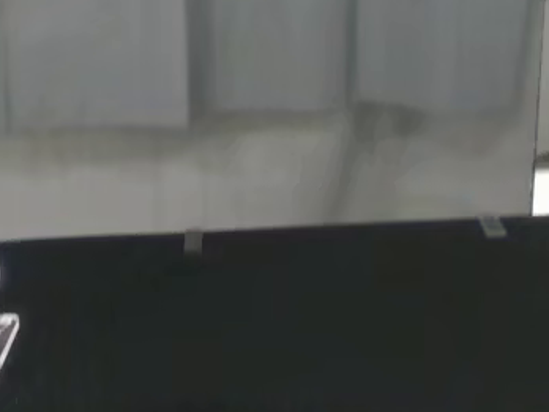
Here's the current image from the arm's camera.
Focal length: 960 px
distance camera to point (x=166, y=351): 0.80 m
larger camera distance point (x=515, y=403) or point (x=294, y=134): point (x=294, y=134)
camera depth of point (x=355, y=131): 1.34 m
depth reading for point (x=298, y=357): 0.79 m
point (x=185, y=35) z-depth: 1.24 m
